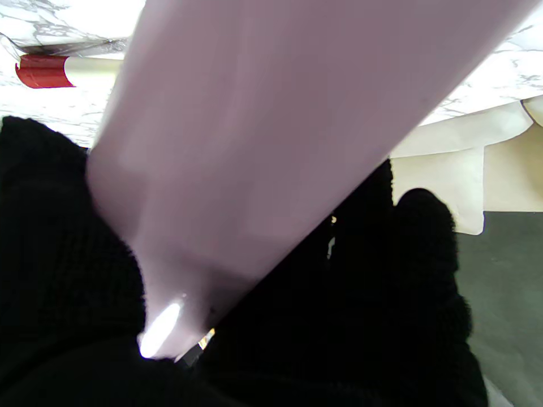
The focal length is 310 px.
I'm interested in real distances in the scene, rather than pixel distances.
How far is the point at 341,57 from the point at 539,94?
0.408 m

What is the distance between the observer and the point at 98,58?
0.340m

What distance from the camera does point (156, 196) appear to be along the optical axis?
0.249ft

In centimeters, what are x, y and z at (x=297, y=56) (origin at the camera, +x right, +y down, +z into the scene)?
(0.5, -2.8, 6.0)

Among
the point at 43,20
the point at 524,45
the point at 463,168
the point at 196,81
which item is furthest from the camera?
the point at 463,168

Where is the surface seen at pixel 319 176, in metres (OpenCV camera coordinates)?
(0.012, -0.006, 0.074)

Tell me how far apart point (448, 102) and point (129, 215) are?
0.417 meters

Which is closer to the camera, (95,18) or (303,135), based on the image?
(303,135)

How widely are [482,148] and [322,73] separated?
1.879 feet

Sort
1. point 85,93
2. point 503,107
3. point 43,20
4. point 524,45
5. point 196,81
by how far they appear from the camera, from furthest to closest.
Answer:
point 503,107 → point 85,93 → point 43,20 → point 524,45 → point 196,81

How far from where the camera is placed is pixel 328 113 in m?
0.066

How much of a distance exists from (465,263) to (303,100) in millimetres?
578

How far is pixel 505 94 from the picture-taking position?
1.134ft

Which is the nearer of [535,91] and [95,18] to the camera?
[95,18]

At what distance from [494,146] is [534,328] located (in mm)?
291

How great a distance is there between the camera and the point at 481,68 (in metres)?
0.297

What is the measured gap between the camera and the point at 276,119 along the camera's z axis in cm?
6.6

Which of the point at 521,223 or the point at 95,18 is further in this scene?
the point at 521,223

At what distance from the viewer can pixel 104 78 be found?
1.092ft

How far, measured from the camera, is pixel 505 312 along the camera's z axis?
46.6 centimetres

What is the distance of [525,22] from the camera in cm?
22.8

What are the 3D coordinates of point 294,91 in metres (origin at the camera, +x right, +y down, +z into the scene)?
(0.005, -0.023, 0.063)

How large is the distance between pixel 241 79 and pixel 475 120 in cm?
57.7
